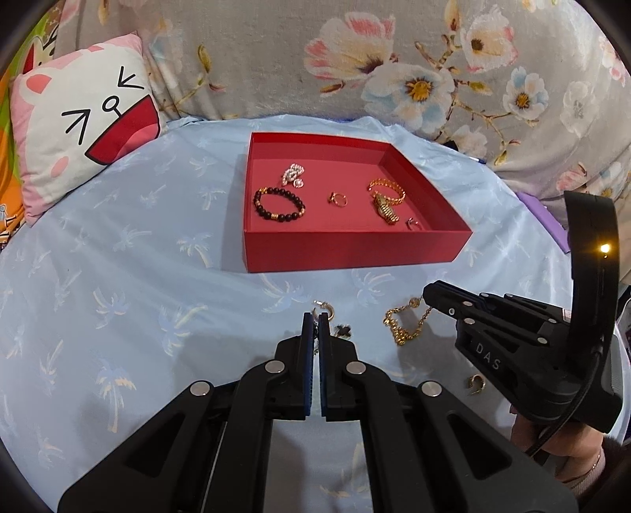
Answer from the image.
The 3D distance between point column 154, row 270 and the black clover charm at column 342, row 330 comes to 18.1 cm.
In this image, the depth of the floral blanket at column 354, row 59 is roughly 37.7 cm.
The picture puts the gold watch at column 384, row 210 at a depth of 30.0 cm.
